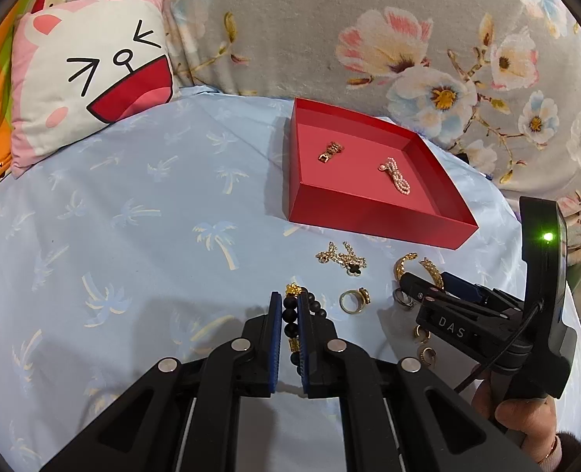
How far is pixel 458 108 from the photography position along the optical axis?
1.289ft

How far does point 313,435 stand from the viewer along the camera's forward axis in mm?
108

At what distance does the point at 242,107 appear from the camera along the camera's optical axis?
1.262 feet

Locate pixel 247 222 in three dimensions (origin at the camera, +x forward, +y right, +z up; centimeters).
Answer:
(21.9, -4.0, 1.3)

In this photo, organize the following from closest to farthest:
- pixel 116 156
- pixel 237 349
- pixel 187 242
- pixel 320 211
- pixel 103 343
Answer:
pixel 237 349, pixel 103 343, pixel 187 242, pixel 320 211, pixel 116 156

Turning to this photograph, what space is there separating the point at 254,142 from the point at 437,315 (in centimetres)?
30.3

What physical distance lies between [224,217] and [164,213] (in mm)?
59

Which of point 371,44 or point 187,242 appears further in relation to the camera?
point 371,44

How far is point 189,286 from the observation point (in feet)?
0.527

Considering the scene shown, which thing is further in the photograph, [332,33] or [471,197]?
[471,197]

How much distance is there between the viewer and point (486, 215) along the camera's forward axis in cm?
36.2

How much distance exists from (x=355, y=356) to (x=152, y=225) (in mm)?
194

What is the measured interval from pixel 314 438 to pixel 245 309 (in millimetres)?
101

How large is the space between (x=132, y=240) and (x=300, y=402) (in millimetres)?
179

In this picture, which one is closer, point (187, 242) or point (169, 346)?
point (169, 346)

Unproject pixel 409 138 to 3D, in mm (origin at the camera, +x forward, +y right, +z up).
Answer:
(391, 228, 186)

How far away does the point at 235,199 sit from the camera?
0.236m

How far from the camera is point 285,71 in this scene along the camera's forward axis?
0.415 metres

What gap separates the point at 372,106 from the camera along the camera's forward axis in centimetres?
45.9

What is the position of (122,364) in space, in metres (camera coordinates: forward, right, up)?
(0.108, -0.106, -0.081)

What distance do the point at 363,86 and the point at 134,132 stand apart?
1.468 ft

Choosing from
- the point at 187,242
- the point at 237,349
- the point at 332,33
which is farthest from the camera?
the point at 332,33

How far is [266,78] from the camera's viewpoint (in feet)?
1.412
